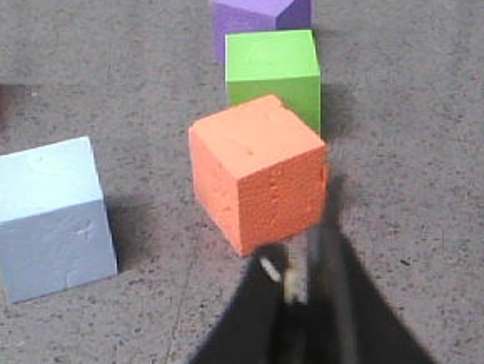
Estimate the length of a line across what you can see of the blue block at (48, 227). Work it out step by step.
Real size ≈ 8.0 cm
Edge pixels: (30, 150), (63, 288)
Apparent size = sqrt((63 - 30)^2 + (288 - 150)^2) = 142 px
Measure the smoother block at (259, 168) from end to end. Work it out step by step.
Real size ≈ 8.3 cm
Edge pixels: (233, 106), (288, 234)
Apparent size = sqrt((288 - 233)^2 + (234 - 106)^2) = 139 px
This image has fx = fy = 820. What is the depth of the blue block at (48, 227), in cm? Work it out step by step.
Distance = focal length * real size / apparent size = 820 * 8.0 / 142 = 46.2 cm
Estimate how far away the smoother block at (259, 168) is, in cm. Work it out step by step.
Distance = focal length * real size / apparent size = 820 * 8.3 / 139 = 49.0 cm
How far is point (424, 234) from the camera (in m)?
0.492
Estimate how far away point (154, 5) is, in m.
0.741
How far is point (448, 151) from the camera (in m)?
0.558
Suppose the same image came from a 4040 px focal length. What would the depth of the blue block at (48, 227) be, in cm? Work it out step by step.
Distance = focal length * real size / apparent size = 4040 * 8.0 / 142 = 227.6 cm
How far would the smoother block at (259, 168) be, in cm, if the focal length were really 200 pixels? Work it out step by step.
Distance = focal length * real size / apparent size = 200 * 8.3 / 139 = 11.9 cm
